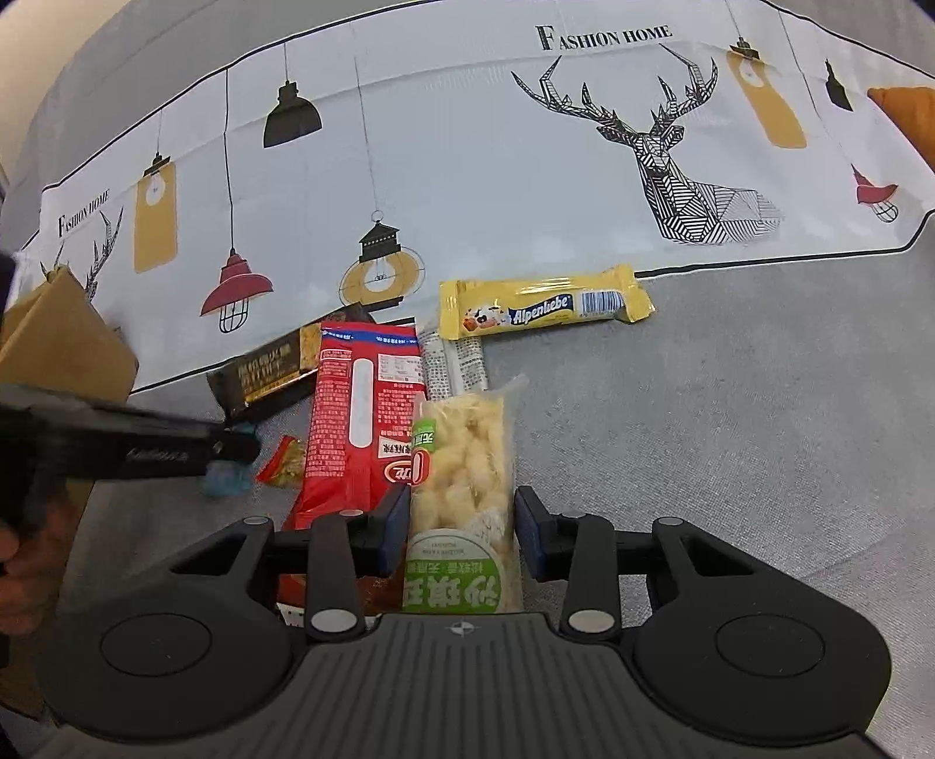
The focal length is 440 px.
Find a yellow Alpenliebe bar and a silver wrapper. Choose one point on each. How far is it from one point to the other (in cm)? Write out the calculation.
Yellow Alpenliebe bar: pixel (543, 307), depth ≈ 23.8 cm
Silver wrapper: pixel (456, 357), depth ≈ 24.8 cm
Difference in the image plane ≈ 5.6 cm
Depth difference = 24.8 - 23.8 = 1.0 cm
Distance = √(difference in the image plane² + depth difference²) = √(5.6² + 1.0²) = 5.7 cm
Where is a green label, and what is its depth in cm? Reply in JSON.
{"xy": [453, 582], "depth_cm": 11.3}
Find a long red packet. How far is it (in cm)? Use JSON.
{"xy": [362, 409], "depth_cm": 21.5}
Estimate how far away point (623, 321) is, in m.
0.241
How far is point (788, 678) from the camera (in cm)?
3.7
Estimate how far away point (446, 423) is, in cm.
14.9
